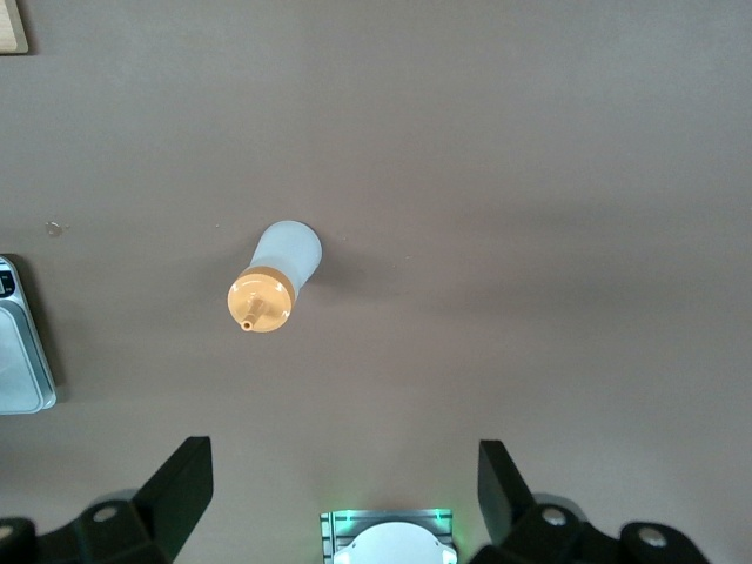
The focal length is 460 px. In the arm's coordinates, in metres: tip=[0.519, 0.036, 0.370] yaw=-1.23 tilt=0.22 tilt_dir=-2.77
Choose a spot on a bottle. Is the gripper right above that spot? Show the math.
Bottle: pixel (262, 296)
Where the gripper would land: (363, 228)
Error right in the picture ≈ -0.079 m
Error up in the picture ≈ -0.020 m
Picture right, in the arm's axes = (cos(yaw), sin(yaw)) = (cos(-1.23), sin(-1.23)) = (0.334, -0.942)
Picture up, in the arm's axes = (-sin(yaw), cos(yaw)) = (0.942, 0.334)
Move = error right · picture right + error up · picture up = -0.079 · (0.334, -0.942) + (-0.020) · (0.942, 0.334) = (-0.045, 0.068) m
Target = tip + move = (0.519, 0.036) + (-0.045, 0.068) = (0.474, 0.104) m
Length of the move = √((-0.045)² + 0.068²) = 0.082 m
Lined up (within 0.02 m)? 0.082 ≥ 0.02, so no
